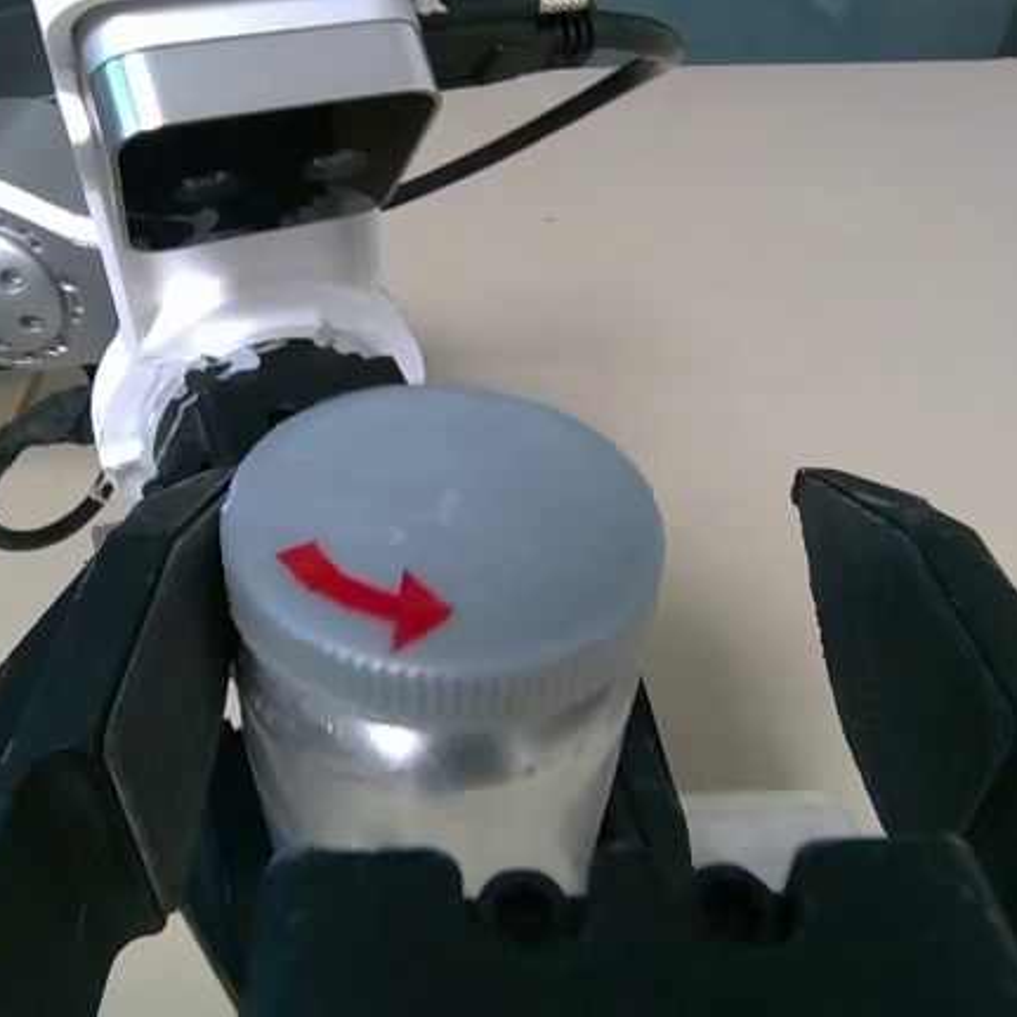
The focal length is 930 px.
please estimate depth for the grey cap
(A) 6.1 centimetres (B) 10.0 centimetres (C) 16.2 centimetres
=> B
Planning a pinch grasp on the grey cap: how wide is it?
(A) 1.1 centimetres (B) 4.7 centimetres (C) 1.8 centimetres (D) 2.9 centimetres
=> B
What's the z-distance of the red arrow from the camera?
(A) 14.3 centimetres (B) 9.4 centimetres (C) 6.1 centimetres (D) 4.0 centimetres
=> B
